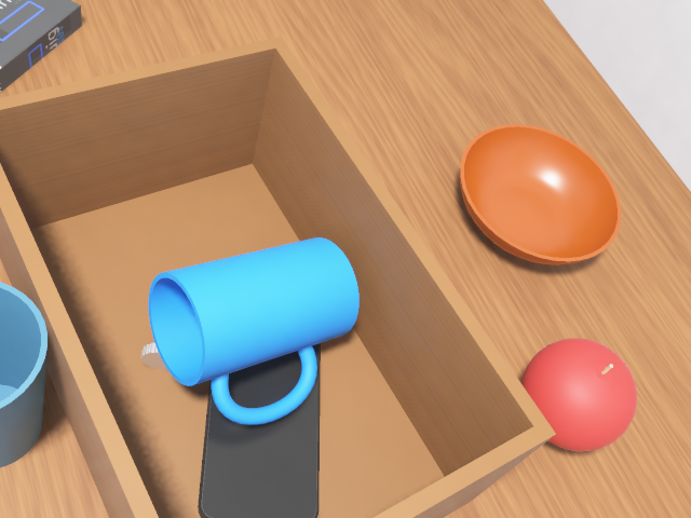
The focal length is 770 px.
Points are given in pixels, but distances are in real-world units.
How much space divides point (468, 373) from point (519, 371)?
135 mm

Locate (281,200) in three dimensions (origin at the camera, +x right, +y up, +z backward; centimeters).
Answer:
(-4.7, 4.3, -57.0)

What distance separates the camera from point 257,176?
589 millimetres

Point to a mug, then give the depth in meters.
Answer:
(253,317), 0.428 meters

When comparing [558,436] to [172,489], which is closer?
[172,489]

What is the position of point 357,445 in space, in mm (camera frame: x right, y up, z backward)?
(8, -118, -490)

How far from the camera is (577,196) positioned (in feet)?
2.10

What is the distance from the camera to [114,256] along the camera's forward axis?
1.718ft

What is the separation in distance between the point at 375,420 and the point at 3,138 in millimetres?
282

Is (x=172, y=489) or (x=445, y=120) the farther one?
(x=445, y=120)

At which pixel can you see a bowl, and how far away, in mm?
(539, 194), 645 mm

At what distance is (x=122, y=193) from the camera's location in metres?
0.54

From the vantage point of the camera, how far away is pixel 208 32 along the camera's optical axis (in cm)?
66.5

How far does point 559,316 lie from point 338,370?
0.603ft

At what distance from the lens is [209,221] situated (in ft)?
1.83

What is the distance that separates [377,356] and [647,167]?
34.4 cm

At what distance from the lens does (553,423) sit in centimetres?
48.6

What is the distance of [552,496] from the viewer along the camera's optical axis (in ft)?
1.66

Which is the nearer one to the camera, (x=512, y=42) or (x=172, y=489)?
(x=172, y=489)
